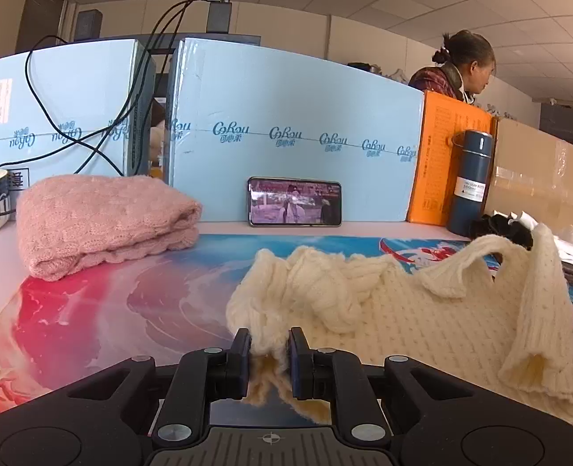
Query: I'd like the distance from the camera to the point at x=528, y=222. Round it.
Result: 0.43m
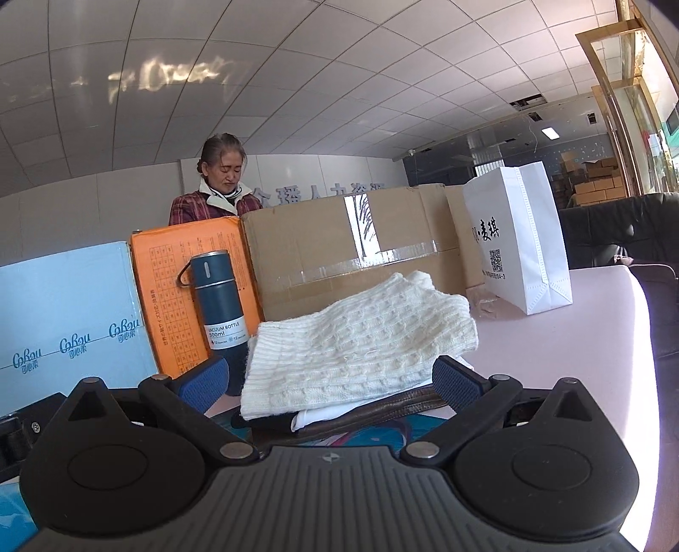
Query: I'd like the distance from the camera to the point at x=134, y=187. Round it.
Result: 3.45m
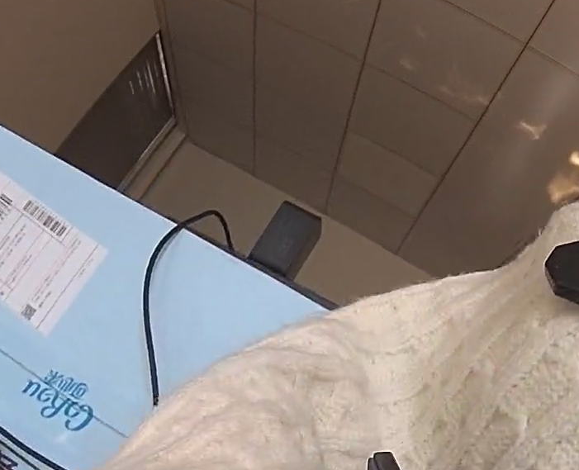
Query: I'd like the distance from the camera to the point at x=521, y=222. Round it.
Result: 3.21m
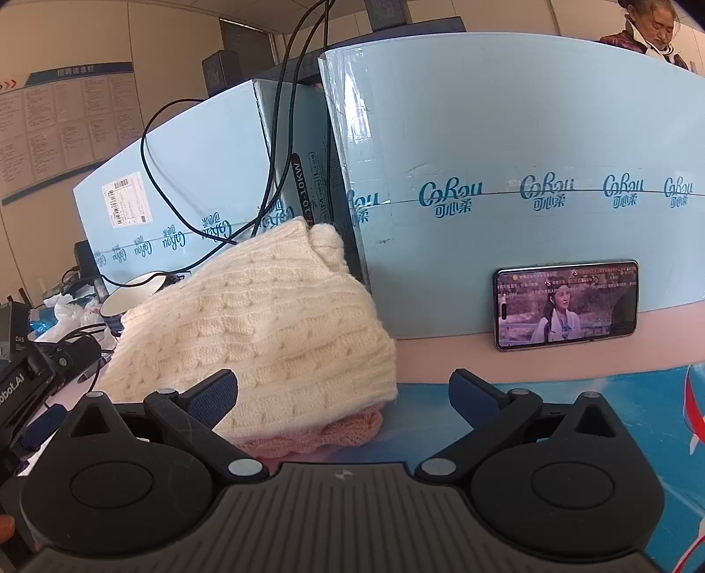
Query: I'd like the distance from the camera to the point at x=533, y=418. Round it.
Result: 0.07m
